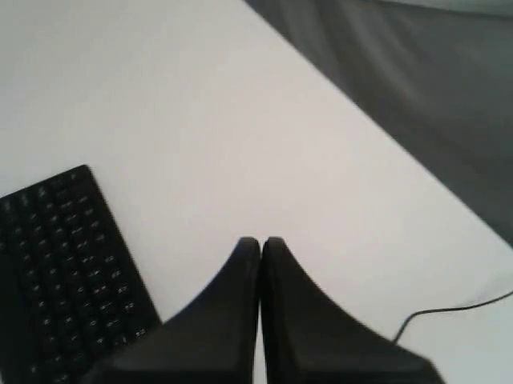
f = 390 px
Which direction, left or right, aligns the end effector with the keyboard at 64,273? left
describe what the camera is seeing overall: it's a mostly empty white surface with part of a black keyboard at the left edge and a thin dark cable at the lower right. a dark grey area cuts across the upper right corner. the dark fingers of the gripper poke in from the bottom.
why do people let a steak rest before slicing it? resting lets the juices settle back into the meat so fewer run out when you cut it.
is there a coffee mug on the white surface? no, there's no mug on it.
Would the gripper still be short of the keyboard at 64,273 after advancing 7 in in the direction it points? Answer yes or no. yes
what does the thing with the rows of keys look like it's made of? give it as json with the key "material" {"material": "plastic"}
